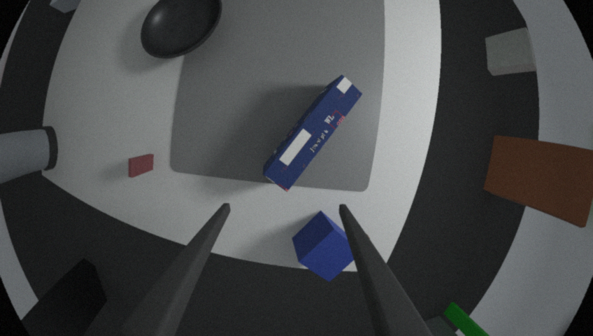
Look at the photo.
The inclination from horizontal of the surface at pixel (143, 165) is 90°.
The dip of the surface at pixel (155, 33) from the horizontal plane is 44°.
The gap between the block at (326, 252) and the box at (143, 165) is 9 inches.
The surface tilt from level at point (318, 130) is 0°.
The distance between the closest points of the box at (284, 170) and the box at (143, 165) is 6 inches.
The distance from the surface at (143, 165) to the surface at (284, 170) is 7 inches.
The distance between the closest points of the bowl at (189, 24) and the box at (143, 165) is 5 inches.
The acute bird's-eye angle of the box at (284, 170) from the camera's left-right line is 52°.
